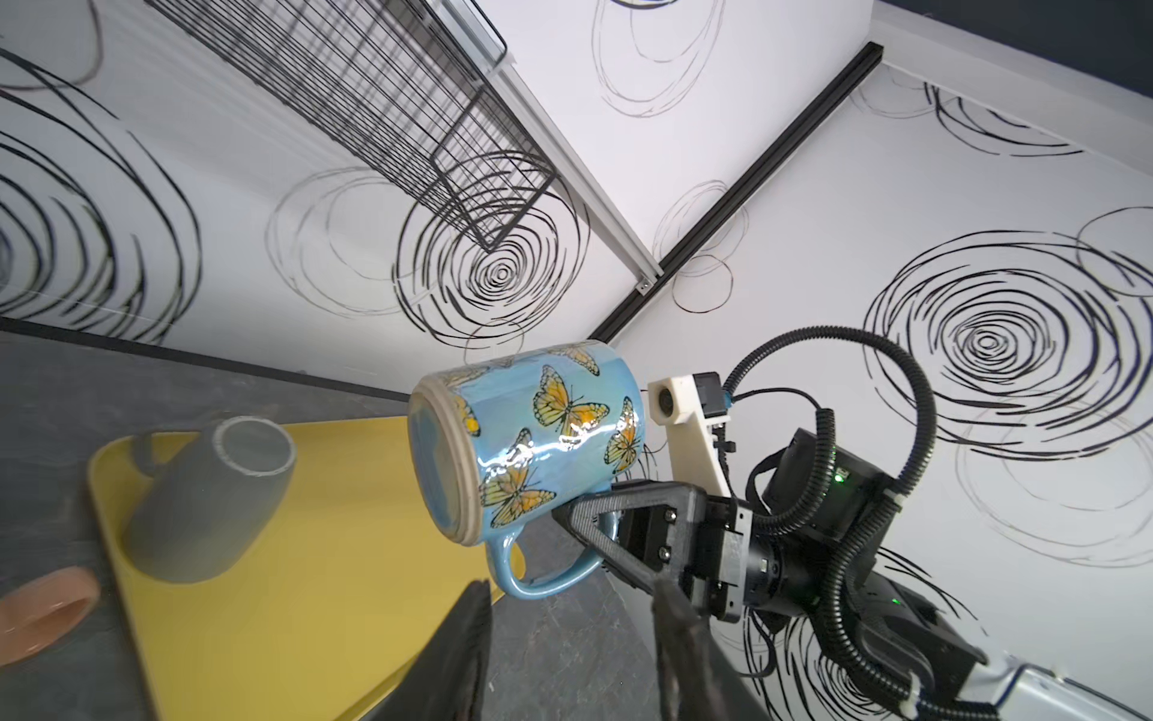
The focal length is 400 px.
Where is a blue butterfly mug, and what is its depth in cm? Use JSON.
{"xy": [526, 429], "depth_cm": 18.9}
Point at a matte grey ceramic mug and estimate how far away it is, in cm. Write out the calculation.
Position in the image: (210, 504)
Endpoints: (199, 580), (218, 422)
Apparent span = sqrt((218 - 199)^2 + (580 - 422)^2) = 159 px
Real span ≈ 11.5 cm
Depth = focal length * real span / apparent span = 400 * 11.5 / 159 = 28.9 cm
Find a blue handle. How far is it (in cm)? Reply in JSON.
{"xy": [574, 574], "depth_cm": 23.2}
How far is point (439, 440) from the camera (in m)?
0.182
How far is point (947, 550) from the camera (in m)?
0.556
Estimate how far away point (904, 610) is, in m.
0.262
